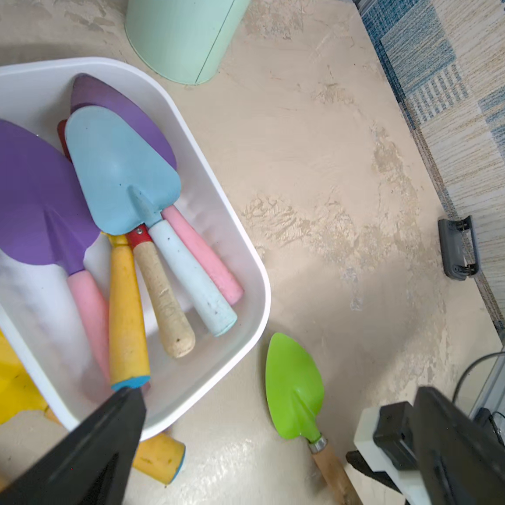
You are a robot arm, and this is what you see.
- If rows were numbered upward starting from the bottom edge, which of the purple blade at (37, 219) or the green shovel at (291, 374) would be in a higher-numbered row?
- the purple blade
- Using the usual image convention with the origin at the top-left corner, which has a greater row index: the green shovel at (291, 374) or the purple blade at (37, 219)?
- the green shovel
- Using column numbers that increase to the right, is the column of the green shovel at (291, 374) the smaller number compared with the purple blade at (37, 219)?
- no
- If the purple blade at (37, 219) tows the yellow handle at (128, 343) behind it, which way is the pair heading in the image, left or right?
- left
